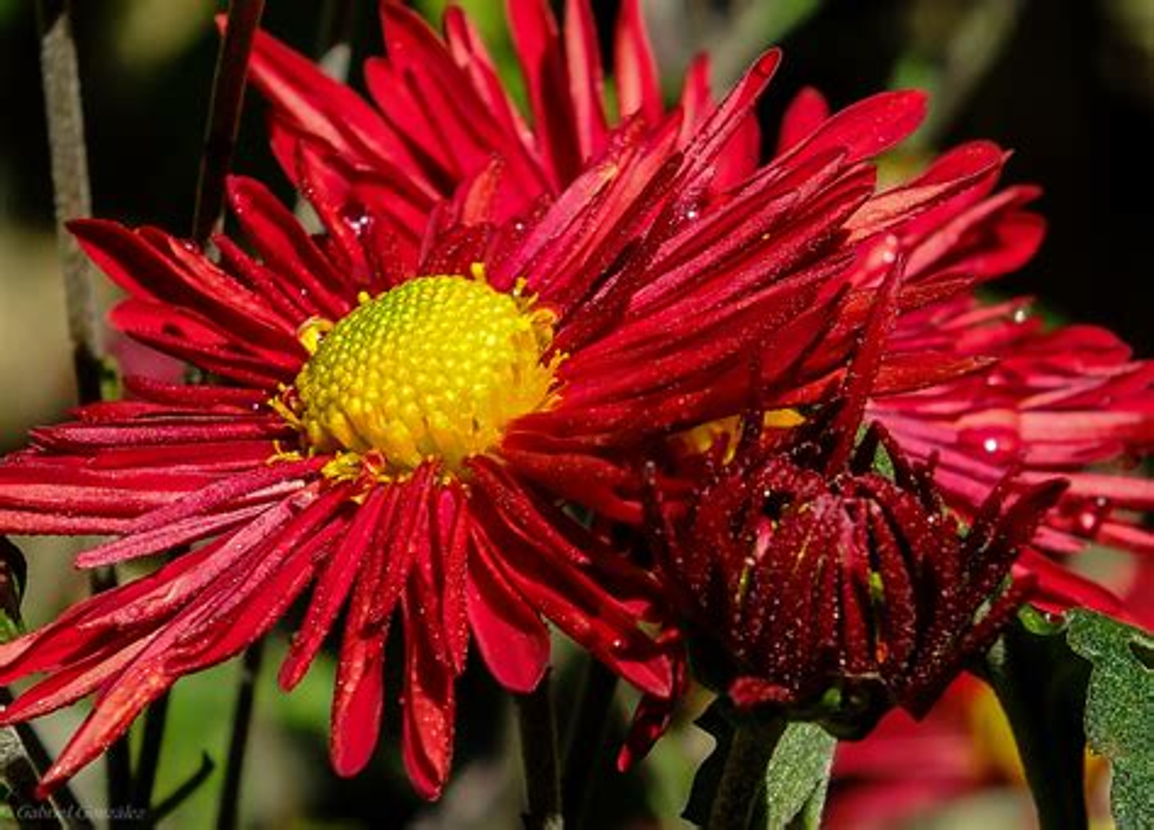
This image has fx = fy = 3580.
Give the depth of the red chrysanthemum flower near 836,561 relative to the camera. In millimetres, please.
184 millimetres

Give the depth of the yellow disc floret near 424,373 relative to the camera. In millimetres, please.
214 millimetres

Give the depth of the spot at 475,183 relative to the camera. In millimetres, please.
222 millimetres

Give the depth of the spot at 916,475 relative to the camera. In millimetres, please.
187 millimetres

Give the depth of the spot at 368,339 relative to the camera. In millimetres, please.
213 millimetres

